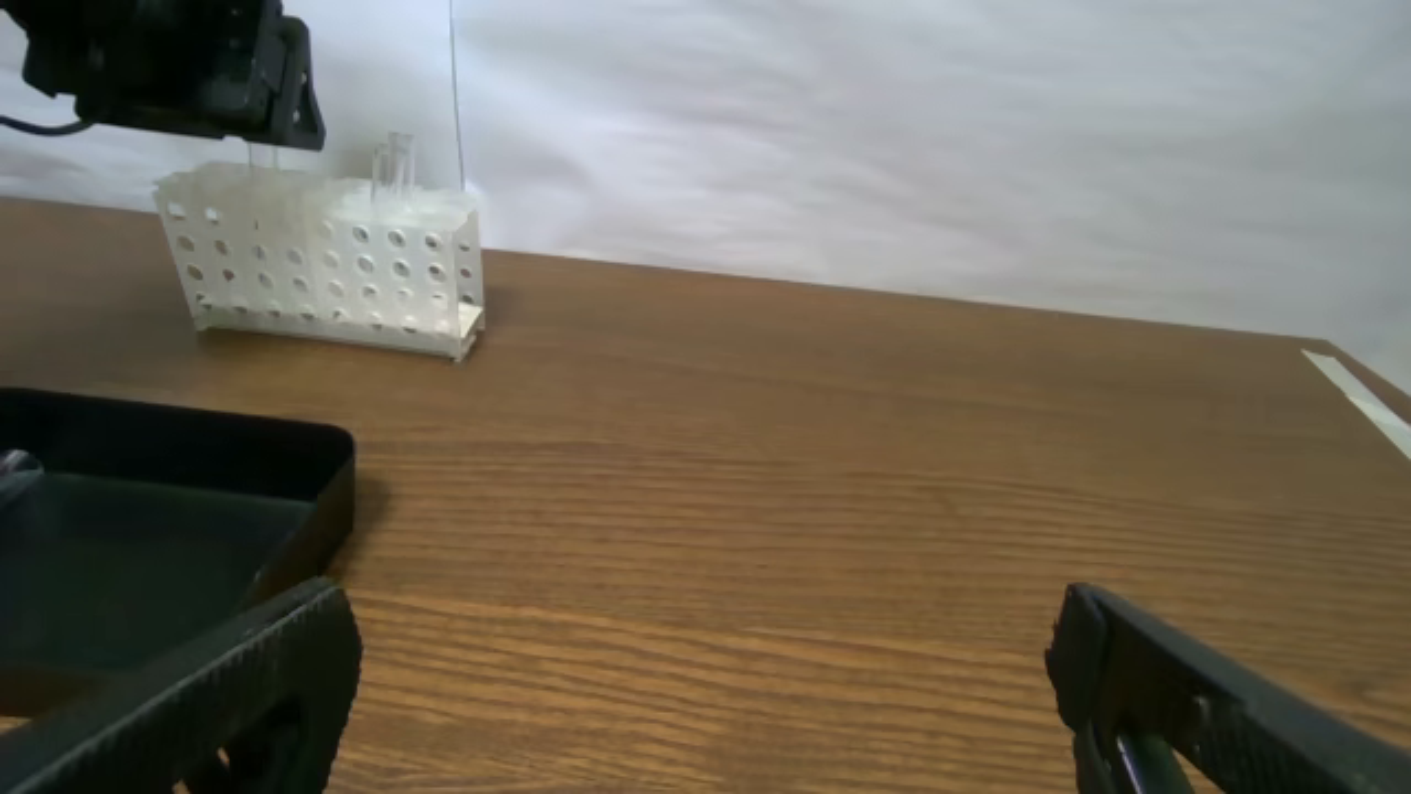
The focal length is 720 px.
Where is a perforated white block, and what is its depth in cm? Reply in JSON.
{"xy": [316, 261], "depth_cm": 44.6}
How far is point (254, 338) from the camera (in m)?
0.47
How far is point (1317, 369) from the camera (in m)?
0.61
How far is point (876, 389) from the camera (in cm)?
50.3
